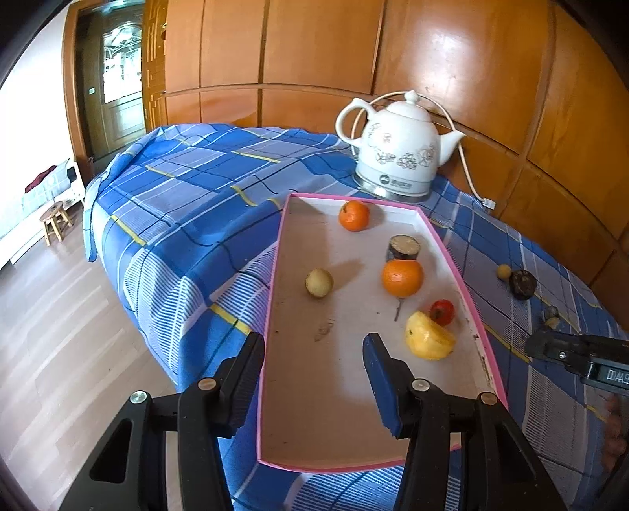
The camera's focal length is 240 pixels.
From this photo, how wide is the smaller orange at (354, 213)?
37 millimetres
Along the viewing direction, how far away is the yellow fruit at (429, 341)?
169 millimetres
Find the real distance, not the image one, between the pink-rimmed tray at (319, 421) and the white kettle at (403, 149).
374 millimetres
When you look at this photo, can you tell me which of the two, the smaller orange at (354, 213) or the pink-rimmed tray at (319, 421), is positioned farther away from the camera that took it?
The smaller orange
